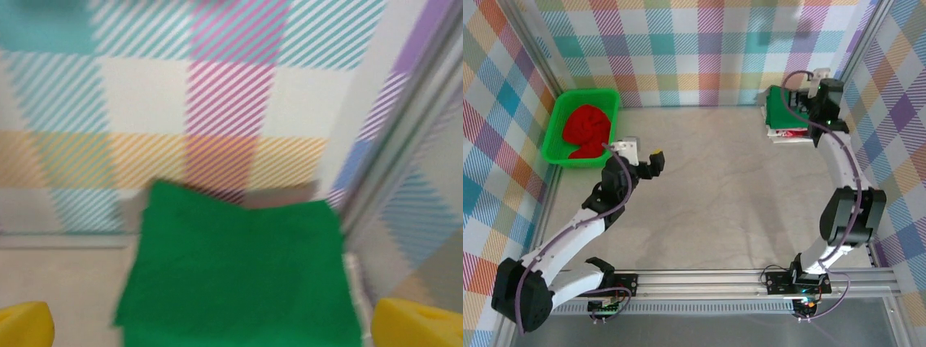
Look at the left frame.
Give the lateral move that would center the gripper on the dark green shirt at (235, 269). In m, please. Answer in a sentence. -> That's 0.03m right.
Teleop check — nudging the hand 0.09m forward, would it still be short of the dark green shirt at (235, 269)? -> Yes.
